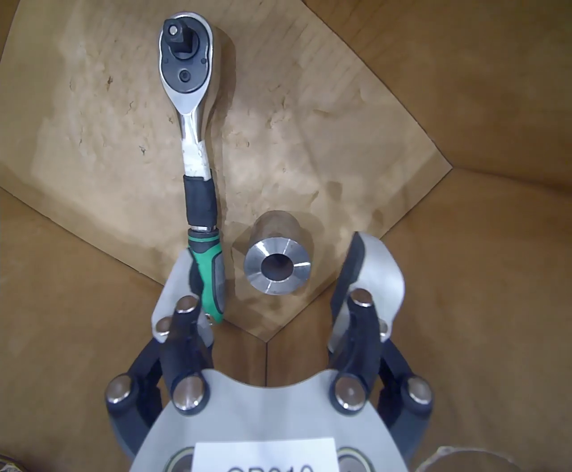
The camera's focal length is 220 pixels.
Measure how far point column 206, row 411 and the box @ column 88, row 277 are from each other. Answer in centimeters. 16 cm
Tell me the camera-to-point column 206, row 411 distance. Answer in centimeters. 5 cm
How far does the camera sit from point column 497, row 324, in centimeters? 8 cm
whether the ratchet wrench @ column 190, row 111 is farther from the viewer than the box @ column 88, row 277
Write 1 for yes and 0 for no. 0
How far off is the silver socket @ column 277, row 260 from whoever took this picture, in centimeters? 13 cm
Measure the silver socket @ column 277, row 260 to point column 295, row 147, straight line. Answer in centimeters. 8 cm
